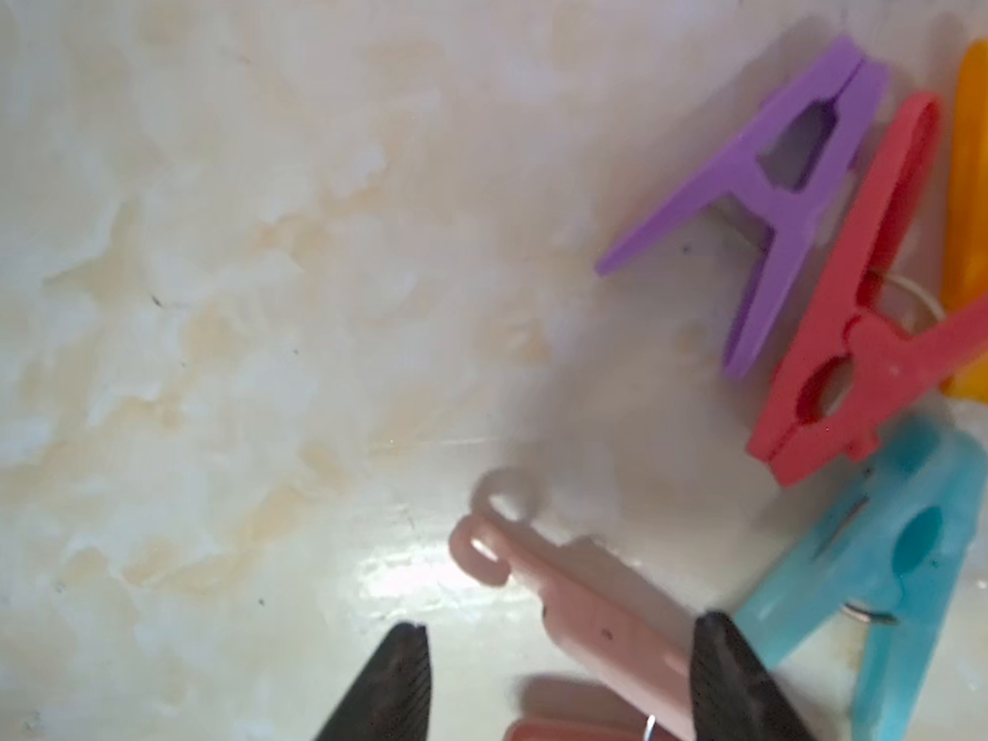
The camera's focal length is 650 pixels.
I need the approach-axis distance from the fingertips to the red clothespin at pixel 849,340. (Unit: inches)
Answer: approximately 0.8 in
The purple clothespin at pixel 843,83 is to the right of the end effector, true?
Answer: yes
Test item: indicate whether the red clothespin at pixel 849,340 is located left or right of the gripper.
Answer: right
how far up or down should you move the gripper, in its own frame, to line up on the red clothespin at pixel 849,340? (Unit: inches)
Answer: 1.5 in up
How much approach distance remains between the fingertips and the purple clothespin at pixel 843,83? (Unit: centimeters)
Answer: approximately 3.7 cm
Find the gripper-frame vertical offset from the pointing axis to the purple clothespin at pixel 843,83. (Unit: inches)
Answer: 2.8 in up
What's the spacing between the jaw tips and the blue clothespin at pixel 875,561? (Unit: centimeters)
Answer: approximately 5.1 cm
